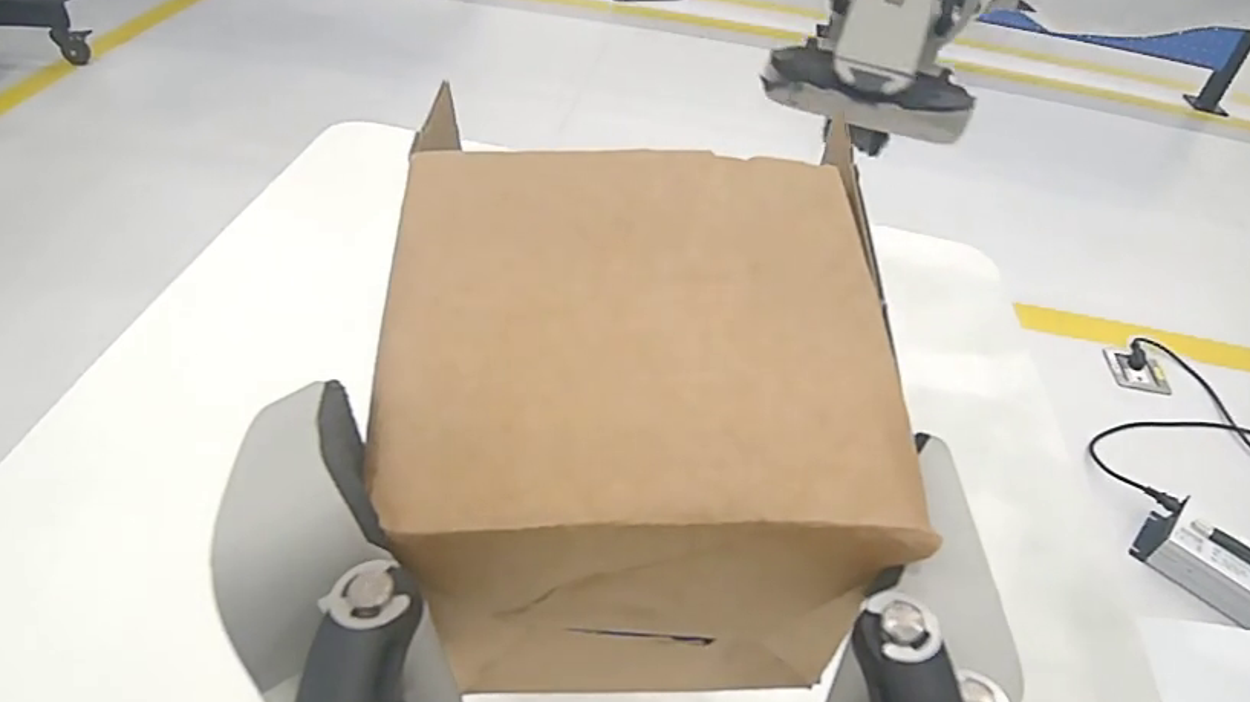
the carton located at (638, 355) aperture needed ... 8 centimetres
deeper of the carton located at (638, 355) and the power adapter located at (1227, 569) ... the power adapter
